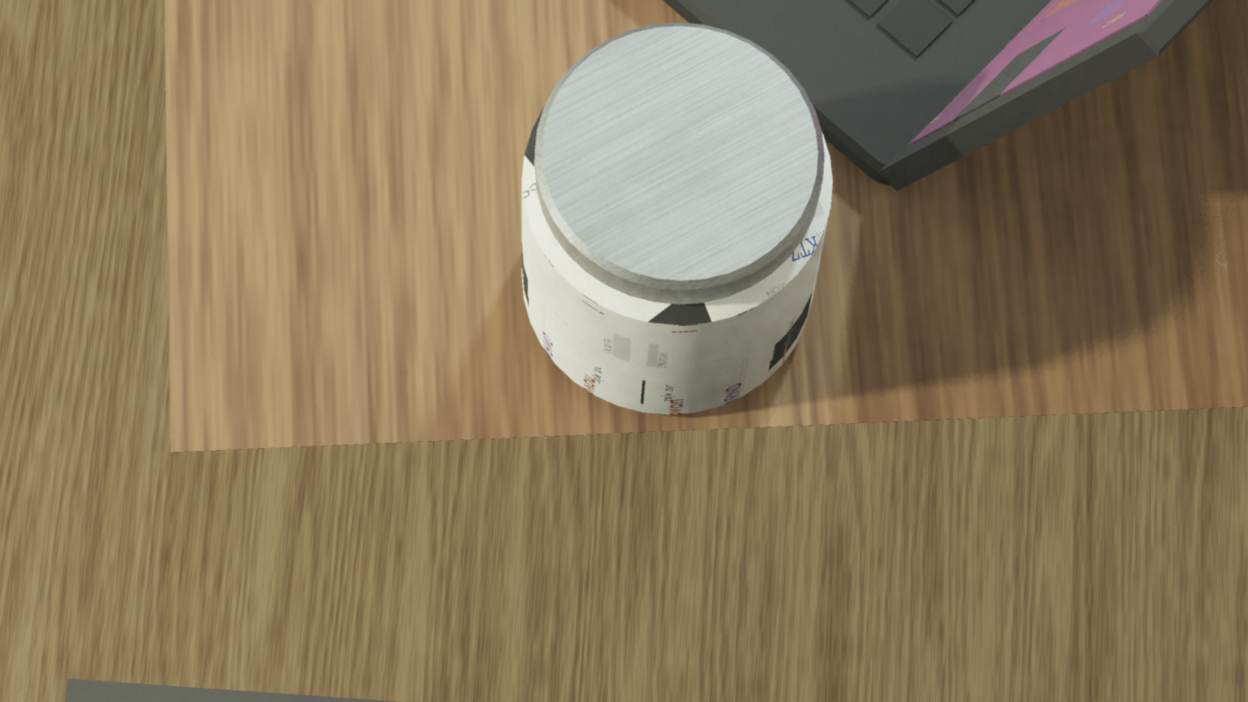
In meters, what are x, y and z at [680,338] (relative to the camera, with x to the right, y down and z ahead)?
(0.016, -0.003, 1.086)

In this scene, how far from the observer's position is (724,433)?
208.4 cm

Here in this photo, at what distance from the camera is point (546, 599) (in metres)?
2.05

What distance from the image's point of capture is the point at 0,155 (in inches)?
83.82

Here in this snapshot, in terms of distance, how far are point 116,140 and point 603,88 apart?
109.1 cm

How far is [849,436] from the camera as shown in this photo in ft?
6.84

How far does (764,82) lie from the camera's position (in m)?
1.08

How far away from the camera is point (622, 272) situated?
3.477 feet

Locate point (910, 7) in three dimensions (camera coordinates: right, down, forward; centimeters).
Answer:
(8.7, -10.4, 118.5)

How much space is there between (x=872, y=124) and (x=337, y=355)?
17.4 cm

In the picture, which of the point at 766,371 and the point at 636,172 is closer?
the point at 636,172

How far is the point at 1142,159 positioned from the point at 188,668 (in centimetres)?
95.7

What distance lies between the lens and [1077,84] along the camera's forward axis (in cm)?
102.0

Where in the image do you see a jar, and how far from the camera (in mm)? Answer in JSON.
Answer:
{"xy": [673, 217], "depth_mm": 1065}

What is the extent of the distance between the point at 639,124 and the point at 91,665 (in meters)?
1.02

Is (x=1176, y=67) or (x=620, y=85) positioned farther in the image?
(x=1176, y=67)

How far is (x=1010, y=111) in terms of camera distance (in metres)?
1.06

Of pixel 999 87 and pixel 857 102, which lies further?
pixel 857 102
